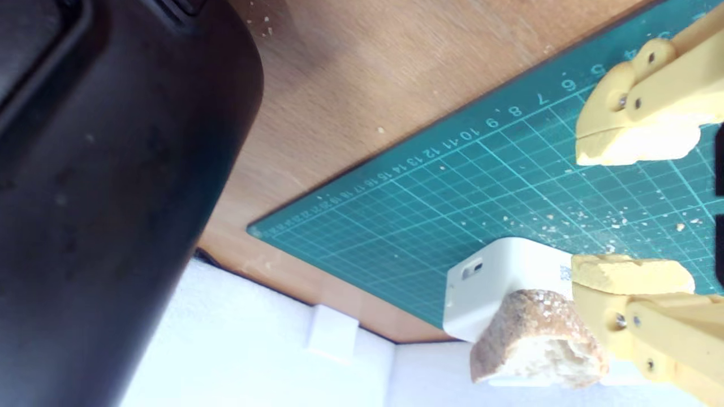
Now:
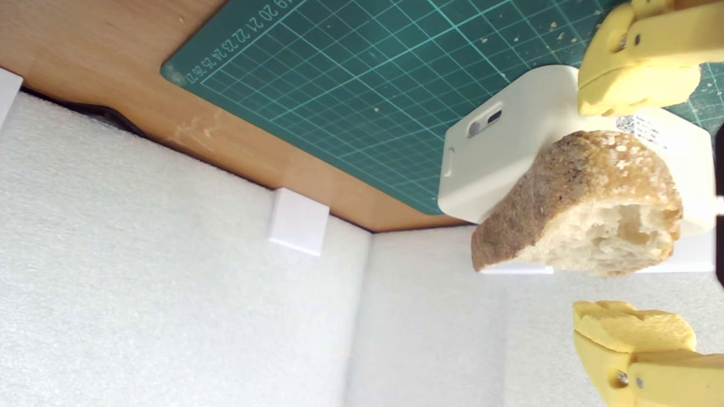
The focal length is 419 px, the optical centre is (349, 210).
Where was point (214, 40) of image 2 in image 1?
[288, 215]
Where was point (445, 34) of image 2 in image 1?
[438, 219]
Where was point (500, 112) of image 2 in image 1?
[481, 264]
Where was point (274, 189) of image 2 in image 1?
[312, 305]
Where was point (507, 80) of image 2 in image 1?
[483, 243]
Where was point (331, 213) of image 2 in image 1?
[360, 326]
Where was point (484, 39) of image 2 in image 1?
[463, 222]
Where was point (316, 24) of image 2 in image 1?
[355, 211]
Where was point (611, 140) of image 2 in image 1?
[540, 296]
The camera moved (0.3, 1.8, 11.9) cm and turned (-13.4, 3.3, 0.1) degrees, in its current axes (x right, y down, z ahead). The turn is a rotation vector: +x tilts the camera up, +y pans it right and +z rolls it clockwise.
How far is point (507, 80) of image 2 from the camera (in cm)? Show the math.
In image 1: (483, 243)
Lens distortion: small
Without the rotation = (483, 243) rotated by (13.4, -3.3, -0.1) degrees = (458, 144)
Shift in y = 144 - 80 = 64 px
Pixels from centre = 144 - 210 = -66 px
Depth = (focal length · move down - pixels from centre · move ahead) / shift = (419 · 1.8 - (-66) · 11.9) / 64 = (754.2 - (-785.4)) / 64 = 1539.6 / 64 = 24.1 cm
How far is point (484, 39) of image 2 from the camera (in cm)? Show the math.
In image 1: (463, 222)
Lens distortion: small
Without the rotation = (463, 222) rotated by (13.4, -3.3, -0.1) degrees = (439, 123)
Shift in y = 123 - 39 = 84 px
Pixels from centre = 123 - 210 = -87 px
Depth = (focal length · move down - pixels from centre · move ahead) / shift = (419 · 1.8 - (-87) · 11.9) / 84 = (754.2 - (-1035.3)) / 84 = 1789.5 / 84 = 21.3 cm
